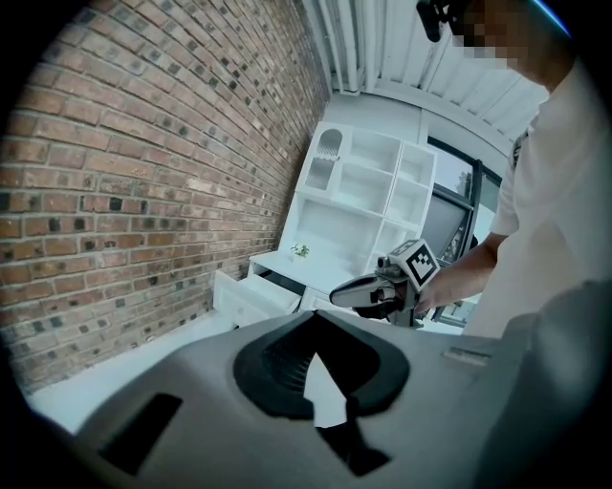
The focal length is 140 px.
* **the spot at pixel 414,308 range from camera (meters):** 0.217
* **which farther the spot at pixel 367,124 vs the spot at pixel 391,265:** spot at pixel 367,124
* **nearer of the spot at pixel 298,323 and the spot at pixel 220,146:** spot at pixel 298,323
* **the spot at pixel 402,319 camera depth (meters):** 0.213
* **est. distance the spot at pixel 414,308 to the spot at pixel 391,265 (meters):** 0.093
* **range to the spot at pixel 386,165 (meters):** 1.109
